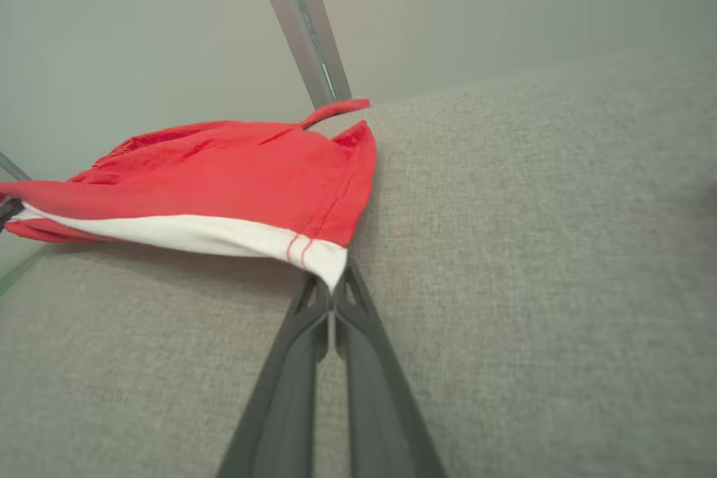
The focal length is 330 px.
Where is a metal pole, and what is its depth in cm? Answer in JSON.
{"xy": [311, 49], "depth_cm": 47.2}
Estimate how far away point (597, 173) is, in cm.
12.9
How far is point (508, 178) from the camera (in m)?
0.143
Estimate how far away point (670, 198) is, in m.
0.111
